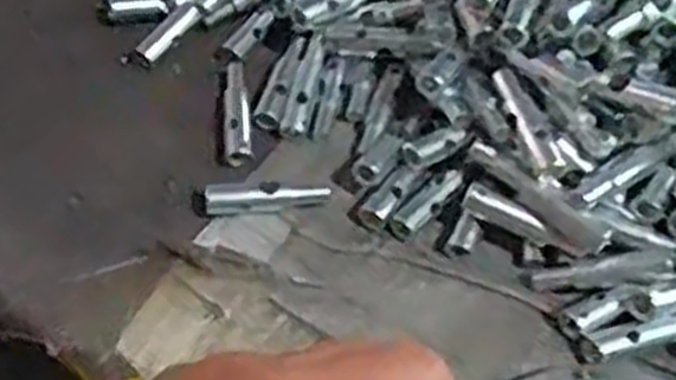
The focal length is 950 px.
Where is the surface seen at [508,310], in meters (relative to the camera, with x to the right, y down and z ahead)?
(0.065, 0.047, 0.373)

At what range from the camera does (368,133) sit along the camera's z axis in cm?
41.4

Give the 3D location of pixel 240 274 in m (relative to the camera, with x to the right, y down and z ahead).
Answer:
(-0.038, 0.033, 0.368)

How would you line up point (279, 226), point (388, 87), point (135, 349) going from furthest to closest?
point (388, 87)
point (279, 226)
point (135, 349)

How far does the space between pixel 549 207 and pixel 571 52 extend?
66 mm

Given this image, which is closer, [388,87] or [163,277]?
[163,277]

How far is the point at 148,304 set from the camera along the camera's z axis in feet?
1.17

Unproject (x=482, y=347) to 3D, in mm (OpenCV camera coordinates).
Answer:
(54, 59, 364)

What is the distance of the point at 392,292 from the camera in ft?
1.21

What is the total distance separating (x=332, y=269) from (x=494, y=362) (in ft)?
0.23

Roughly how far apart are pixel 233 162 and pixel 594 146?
0.477 feet

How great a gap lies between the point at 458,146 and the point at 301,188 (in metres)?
0.07

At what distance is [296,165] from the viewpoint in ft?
1.30

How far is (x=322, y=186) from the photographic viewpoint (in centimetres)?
39.2

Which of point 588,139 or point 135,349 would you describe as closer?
point 135,349

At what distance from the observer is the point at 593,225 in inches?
14.37

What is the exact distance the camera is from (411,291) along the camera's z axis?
0.37 m

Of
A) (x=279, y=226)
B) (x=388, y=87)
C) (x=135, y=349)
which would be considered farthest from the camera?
(x=388, y=87)

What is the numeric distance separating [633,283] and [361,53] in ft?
0.50

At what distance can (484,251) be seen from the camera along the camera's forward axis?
15.26 inches

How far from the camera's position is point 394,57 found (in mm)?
418

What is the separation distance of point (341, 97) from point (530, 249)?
0.341 ft

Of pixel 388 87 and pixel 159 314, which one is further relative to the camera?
pixel 388 87
